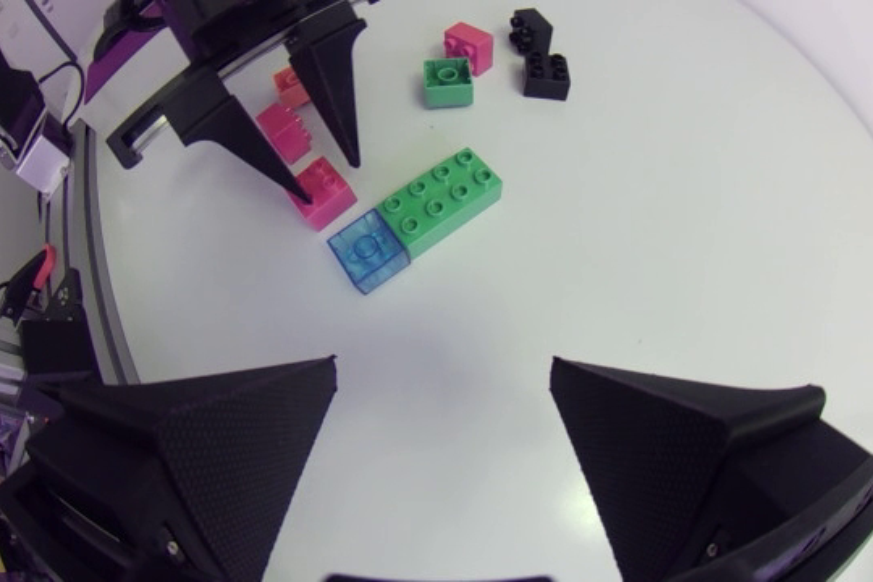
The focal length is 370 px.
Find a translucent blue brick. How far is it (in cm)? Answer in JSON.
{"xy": [367, 248], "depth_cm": 18.4}
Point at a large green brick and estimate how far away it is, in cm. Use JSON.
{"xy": [450, 194], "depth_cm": 19.3}
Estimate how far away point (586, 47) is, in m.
0.257
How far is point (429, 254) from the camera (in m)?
0.203
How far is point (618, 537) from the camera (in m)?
0.065
